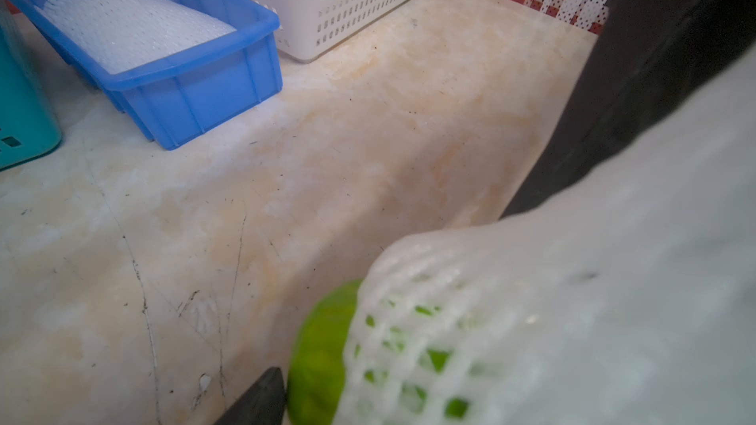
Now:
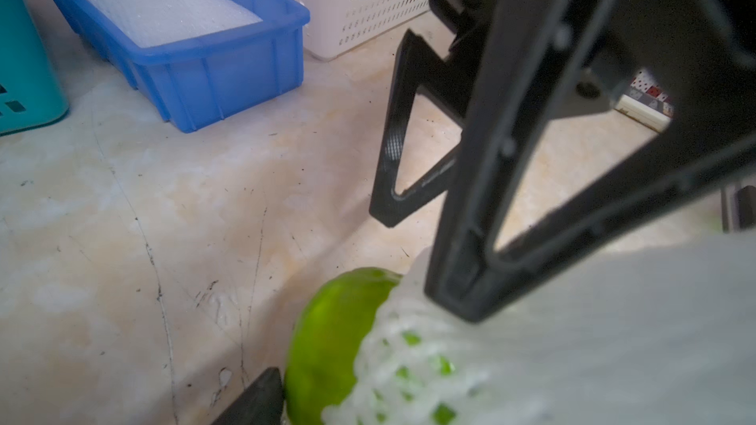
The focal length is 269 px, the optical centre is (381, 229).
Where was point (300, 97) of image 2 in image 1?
[280, 102]
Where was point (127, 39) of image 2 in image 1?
[99, 67]
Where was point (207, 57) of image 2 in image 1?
[178, 75]
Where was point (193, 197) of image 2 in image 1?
[176, 212]
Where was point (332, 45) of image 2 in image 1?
[310, 46]
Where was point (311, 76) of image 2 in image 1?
[290, 80]
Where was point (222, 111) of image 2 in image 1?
[202, 125]
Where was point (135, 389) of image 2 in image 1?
[123, 397]
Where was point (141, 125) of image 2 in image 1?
[128, 147]
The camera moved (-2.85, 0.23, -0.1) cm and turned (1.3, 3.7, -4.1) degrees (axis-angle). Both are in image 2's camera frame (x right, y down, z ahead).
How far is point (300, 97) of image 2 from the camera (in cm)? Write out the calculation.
Same point in image 1: (280, 102)
Lens distortion: small, but non-square pixels can throw off triangulation
Estimated depth ~ 25.5 cm
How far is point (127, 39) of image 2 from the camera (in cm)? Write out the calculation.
Same point in image 1: (99, 67)
Lens distortion: small, but non-square pixels can throw off triangulation
Estimated depth ~ 15.8 cm
